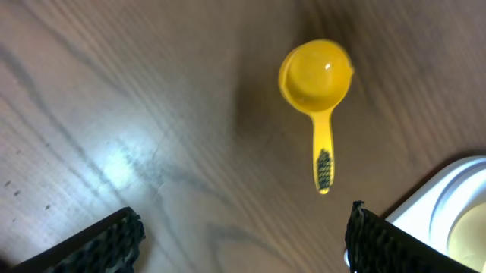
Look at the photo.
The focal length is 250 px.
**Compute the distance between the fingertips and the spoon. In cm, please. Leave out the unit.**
18.7

